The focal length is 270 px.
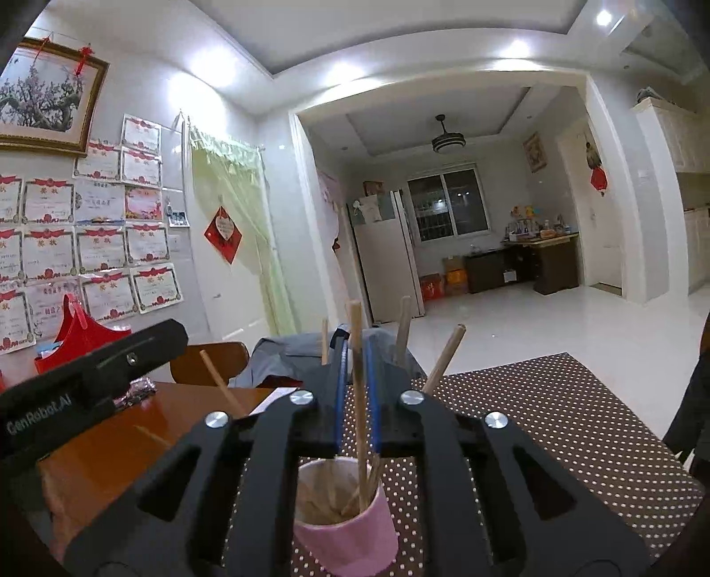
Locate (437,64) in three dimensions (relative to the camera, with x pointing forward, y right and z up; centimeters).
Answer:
(186.8, 79.4, 191.3)

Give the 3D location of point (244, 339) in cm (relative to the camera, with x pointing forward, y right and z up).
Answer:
(184.4, -76.5, -47.0)

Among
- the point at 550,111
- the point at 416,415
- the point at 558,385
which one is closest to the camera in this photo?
the point at 416,415

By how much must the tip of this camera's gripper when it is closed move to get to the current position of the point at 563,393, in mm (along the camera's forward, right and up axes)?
(174, 336, -151)

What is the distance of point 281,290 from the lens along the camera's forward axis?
2311mm

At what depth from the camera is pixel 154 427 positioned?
43.9 centimetres

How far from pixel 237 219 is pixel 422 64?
2126mm

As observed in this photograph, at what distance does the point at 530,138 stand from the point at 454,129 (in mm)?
1357

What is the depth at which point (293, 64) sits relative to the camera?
1776mm

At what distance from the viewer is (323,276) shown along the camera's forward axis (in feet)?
7.592

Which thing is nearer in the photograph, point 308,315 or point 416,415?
point 416,415

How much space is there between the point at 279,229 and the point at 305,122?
1.145 meters

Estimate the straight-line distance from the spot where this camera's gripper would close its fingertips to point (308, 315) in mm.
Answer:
2297

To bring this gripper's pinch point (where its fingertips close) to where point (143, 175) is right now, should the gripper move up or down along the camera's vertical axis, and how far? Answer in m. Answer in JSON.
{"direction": "up", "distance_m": 0.543}

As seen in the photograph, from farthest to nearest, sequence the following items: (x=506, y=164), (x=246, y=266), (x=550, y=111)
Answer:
(x=506, y=164)
(x=550, y=111)
(x=246, y=266)

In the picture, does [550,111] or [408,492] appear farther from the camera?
[550,111]

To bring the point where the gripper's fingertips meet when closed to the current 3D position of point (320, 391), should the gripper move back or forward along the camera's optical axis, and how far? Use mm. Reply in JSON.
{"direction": "back", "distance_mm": 44}

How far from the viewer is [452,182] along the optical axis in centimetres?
445.2

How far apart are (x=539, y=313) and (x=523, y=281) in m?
1.661

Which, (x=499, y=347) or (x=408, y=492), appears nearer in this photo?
(x=408, y=492)

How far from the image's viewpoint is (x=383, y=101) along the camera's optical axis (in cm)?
229.4

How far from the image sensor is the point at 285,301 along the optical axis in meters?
2.322

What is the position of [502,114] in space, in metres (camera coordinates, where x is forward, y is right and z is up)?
(3.141, 2.298, 2.399)

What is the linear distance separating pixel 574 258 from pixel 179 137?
14.581ft

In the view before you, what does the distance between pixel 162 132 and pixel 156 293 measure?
36.67 inches

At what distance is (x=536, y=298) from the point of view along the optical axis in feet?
9.940

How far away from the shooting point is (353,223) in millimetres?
3671
